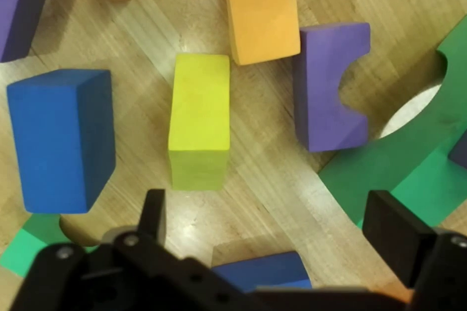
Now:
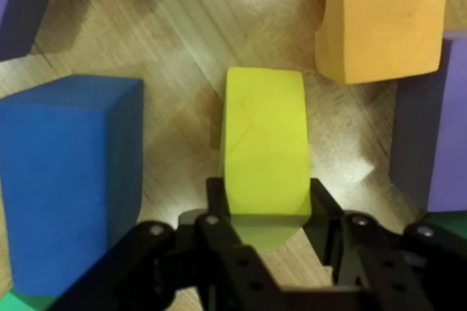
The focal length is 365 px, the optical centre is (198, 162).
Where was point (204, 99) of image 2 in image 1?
[156, 83]
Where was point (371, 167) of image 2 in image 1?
[281, 127]
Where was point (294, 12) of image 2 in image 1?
[213, 17]
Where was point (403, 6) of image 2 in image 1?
[270, 12]
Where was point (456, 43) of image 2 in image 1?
[309, 34]
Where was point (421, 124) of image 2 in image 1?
[301, 91]
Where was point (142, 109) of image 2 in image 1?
[111, 91]
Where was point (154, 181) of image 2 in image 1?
[124, 145]
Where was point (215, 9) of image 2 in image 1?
[157, 17]
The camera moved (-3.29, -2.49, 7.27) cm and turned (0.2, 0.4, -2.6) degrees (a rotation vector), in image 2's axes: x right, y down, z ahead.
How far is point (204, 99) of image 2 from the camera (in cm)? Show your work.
Match in image 1: (156, 83)
Lens distortion: small
With the camera's turn undone = (156, 83) rotated by (-0.2, -0.4, 2.6) degrees = (157, 82)
Parallax in x = 157 - 204 = -47 px
Pixels from centre = 157 - 198 = -41 px
Depth = (focal length * move right - pixels from centre * move ahead) / parallax = (365 * (-3.29) - (-41) * 7.27) / (-47) = (-1200.85 - (-298.07)) / (-47) = -902.78 / (-47) = 19.2 cm
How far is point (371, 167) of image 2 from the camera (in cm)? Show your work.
Match in image 1: (281, 127)
Lens distortion: small
With the camera's turn undone = (281, 127) rotated by (-0.2, -0.4, 2.6) degrees = (280, 132)
Parallax in x = 280 - 371 = -91 px
Pixels from centre = 280 - 198 = 82 px
Depth = (focal length * move right - pixels from centre * move ahead) / parallax = (365 * (-3.29) - 82 * 7.27) / (-91) = (-1200.85 - 596.14) / (-91) = -1796.99 / (-91) = 19.7 cm
